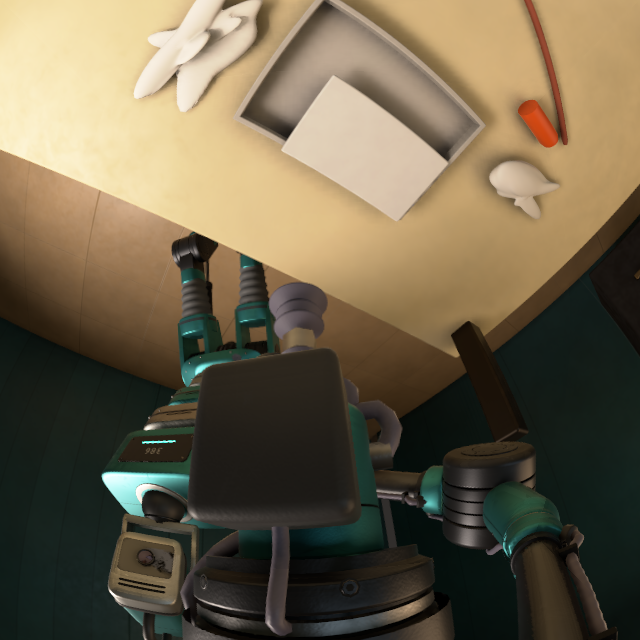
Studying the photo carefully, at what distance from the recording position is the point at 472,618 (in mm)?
1308

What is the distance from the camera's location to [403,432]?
2.672 m

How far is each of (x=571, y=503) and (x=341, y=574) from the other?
7.142 feet

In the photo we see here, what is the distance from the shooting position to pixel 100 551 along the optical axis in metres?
1.150

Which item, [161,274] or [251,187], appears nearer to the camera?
[251,187]

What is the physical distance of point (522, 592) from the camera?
0.083m

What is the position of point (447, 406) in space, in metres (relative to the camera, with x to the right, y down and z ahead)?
(1.039, 0.705, 2.386)

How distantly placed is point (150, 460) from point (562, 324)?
2.364m

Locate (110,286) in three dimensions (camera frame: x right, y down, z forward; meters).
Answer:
(-1.152, -0.184, 1.483)

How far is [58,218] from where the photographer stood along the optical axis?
1.149 meters

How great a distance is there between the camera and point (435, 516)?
274mm

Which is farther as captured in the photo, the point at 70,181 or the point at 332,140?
the point at 70,181

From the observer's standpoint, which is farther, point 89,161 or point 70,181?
point 70,181

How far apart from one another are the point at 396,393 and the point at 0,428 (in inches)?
113.09

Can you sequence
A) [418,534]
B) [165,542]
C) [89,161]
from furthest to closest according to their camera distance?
[418,534] > [89,161] > [165,542]

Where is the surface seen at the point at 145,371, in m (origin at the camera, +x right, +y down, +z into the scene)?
(-1.245, 0.368, 2.018)

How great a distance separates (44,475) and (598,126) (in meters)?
2.622

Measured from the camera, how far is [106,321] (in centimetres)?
165.5

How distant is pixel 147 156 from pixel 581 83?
710 mm

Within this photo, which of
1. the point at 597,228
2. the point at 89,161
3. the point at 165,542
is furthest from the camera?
the point at 597,228

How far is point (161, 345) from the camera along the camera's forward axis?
72.52 inches

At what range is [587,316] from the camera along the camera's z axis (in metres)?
1.596

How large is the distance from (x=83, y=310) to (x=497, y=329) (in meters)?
2.741
